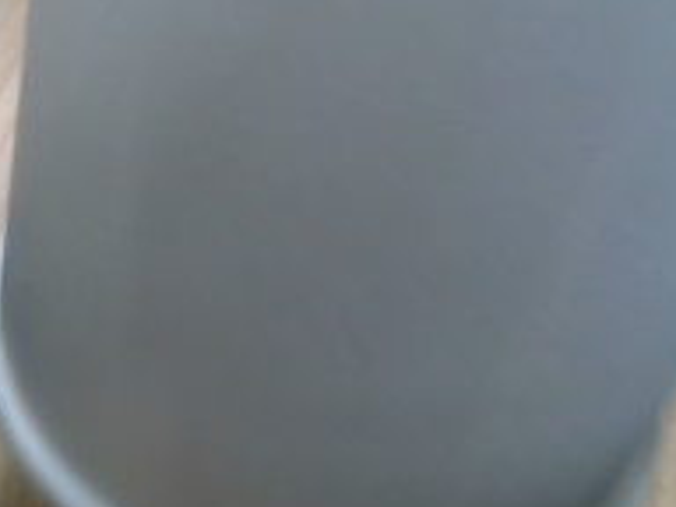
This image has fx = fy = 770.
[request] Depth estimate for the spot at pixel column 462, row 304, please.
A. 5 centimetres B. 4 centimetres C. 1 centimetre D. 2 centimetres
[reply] A. 5 centimetres
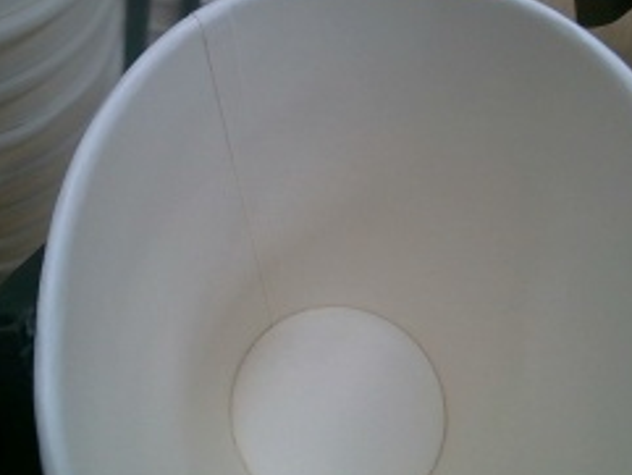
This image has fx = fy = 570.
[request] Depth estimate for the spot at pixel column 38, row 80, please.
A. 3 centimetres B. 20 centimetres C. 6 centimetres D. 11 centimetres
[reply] D. 11 centimetres
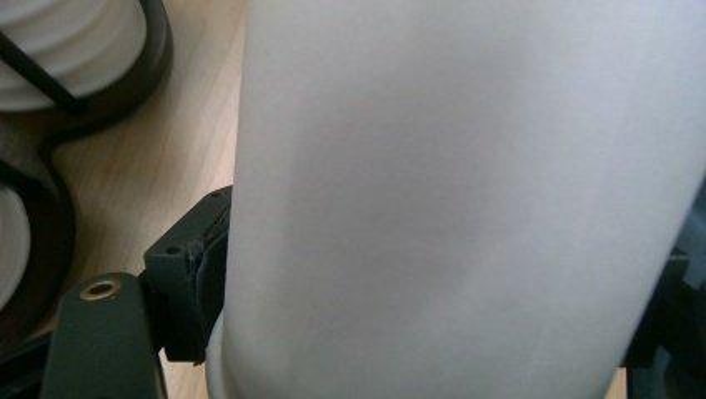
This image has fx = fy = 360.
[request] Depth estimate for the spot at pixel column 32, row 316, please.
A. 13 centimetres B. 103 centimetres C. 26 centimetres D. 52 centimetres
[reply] A. 13 centimetres
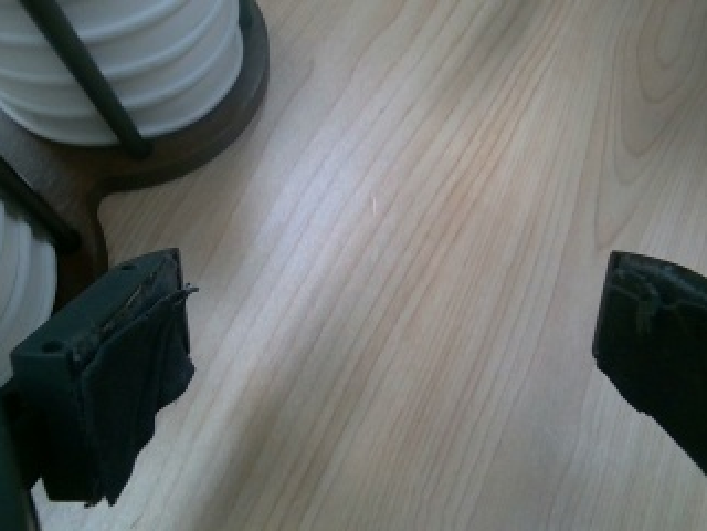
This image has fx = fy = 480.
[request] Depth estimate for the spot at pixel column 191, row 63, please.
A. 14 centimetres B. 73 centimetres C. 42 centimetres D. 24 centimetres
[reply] A. 14 centimetres
